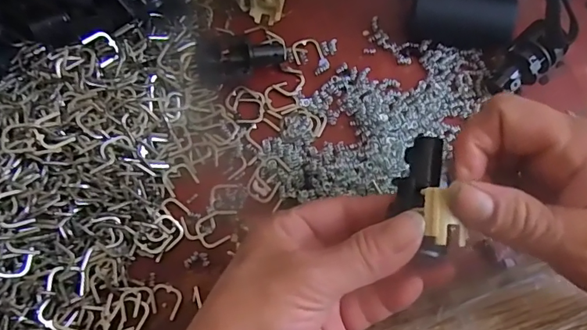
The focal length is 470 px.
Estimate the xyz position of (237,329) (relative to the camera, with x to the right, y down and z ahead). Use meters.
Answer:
(-0.019, 0.057, 0.164)

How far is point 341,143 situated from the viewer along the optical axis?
28.4 cm

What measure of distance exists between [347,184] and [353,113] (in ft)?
0.158

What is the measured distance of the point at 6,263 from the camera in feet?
0.804

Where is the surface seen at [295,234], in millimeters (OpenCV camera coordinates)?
(1, 30, 203)

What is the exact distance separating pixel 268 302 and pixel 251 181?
120mm

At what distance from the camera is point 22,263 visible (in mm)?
251

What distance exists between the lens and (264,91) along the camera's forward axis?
0.978ft

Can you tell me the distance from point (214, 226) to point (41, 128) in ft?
0.355

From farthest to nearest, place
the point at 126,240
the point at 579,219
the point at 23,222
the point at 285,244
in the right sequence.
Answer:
the point at 126,240, the point at 23,222, the point at 285,244, the point at 579,219

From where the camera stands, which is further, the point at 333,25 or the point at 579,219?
the point at 333,25

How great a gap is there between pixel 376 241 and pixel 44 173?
0.182 metres

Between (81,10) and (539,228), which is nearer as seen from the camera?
(539,228)

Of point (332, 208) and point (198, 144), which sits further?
point (198, 144)

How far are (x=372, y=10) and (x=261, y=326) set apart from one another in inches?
8.88

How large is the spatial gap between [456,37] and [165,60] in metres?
0.186

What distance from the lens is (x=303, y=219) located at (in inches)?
8.12

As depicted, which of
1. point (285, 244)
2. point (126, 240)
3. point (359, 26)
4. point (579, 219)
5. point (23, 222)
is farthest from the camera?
point (359, 26)

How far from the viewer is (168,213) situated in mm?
278

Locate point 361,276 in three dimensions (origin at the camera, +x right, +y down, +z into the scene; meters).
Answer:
(0.026, 0.043, 0.178)

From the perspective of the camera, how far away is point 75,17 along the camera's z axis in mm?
283

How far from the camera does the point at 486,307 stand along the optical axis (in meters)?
0.241

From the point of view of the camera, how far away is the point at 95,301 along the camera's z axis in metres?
0.262
